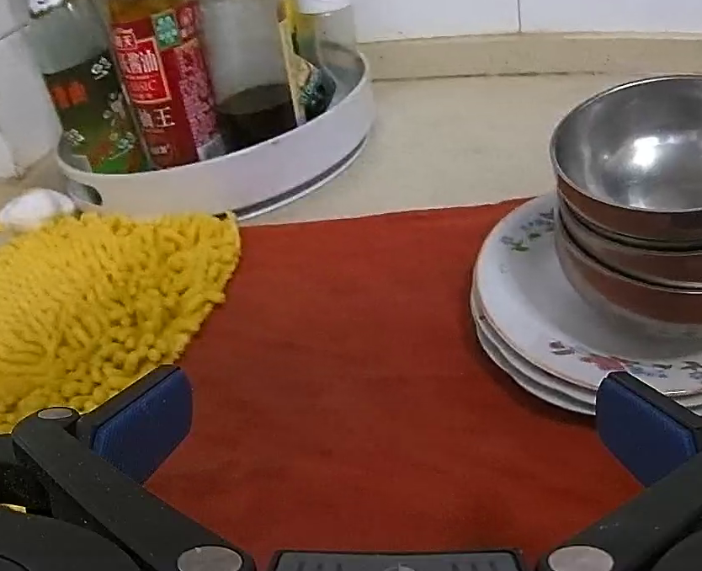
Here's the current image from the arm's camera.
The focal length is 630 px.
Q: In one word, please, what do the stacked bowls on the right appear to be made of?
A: Metal
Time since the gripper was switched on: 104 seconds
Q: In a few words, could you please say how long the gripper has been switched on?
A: 104 seconds
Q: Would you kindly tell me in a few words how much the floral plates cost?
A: Sorry, the photo can't tell me.
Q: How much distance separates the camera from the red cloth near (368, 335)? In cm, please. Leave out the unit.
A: 33.4
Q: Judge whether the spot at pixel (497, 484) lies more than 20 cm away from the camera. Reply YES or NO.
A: YES.
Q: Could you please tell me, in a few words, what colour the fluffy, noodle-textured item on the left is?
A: It's bright yellow.
